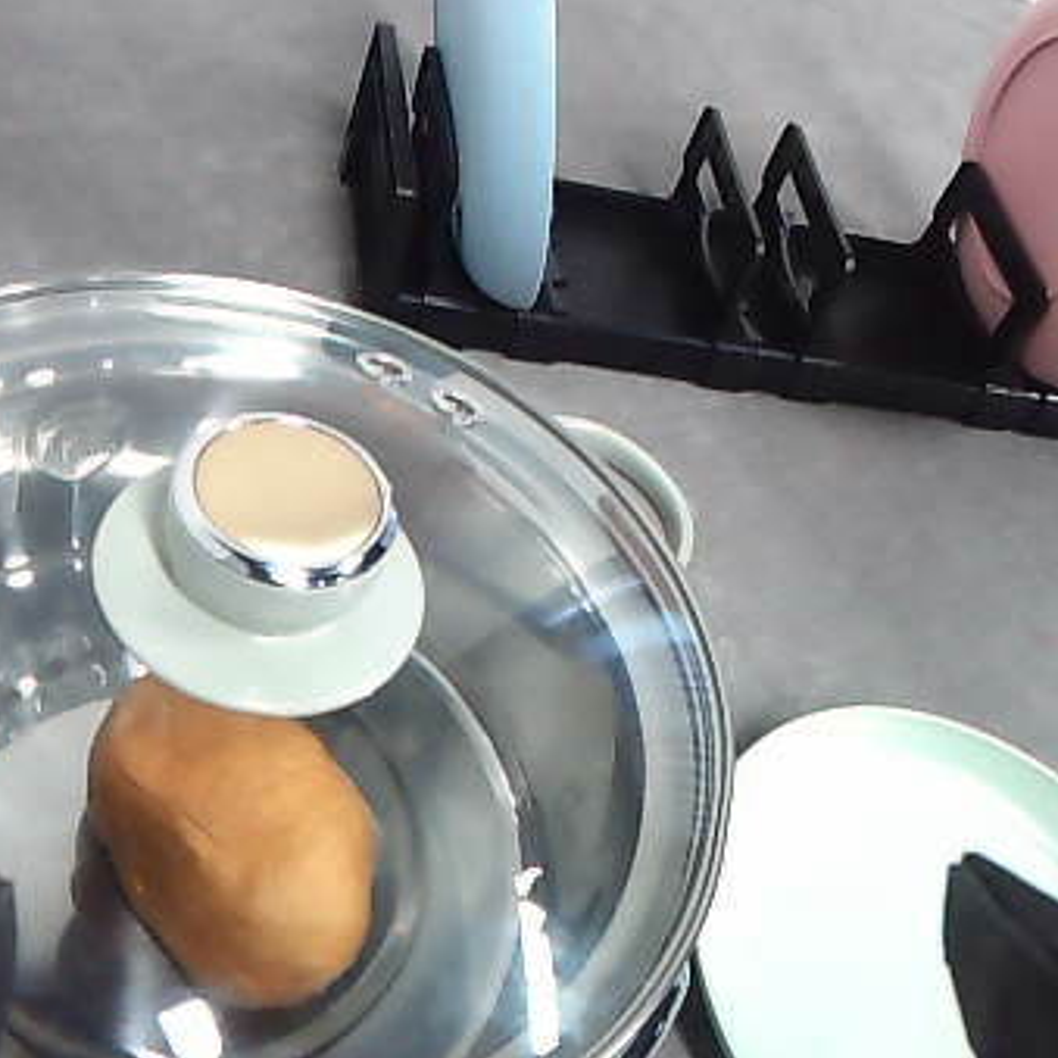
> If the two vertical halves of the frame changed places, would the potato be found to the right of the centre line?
Yes.
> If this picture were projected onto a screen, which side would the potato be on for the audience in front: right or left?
Left.
